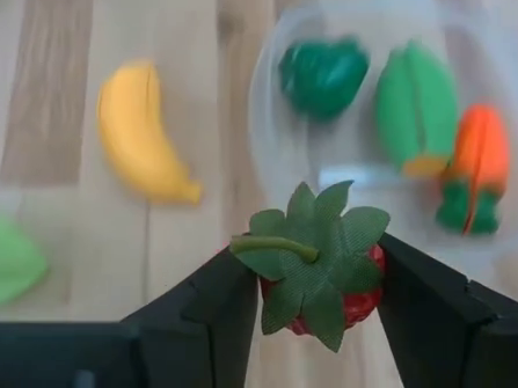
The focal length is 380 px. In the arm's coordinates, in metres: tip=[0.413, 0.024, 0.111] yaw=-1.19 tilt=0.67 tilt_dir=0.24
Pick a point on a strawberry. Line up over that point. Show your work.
Strawberry: pixel (315, 275)
Spot straight below the gripper: (316, 246)
Error right in the picture ≈ -0.005 m
Error up in the picture ≈ -0.010 m
Picture right, in the arm's axes = (cos(yaw), sin(yaw)) = (cos(-1.19), sin(-1.19)) = (0.372, -0.928)
Picture up, in the arm's axes = (-sin(yaw), cos(yaw)) = (0.928, 0.372)
Move = error right · picture right + error up · picture up = -0.005 · (0.372, -0.928) + (-0.010) · (0.928, 0.372) = (-0.011, 0.001) m
New position = tip + move = (0.413, 0.024) + (-0.011, 0.001) = (0.402, 0.025) m
Length of the move = √((-0.011)² + 0.001²) = 0.011 m
Lined up before the move (within 0.02 m)? 0.011 < 0.02, so yes
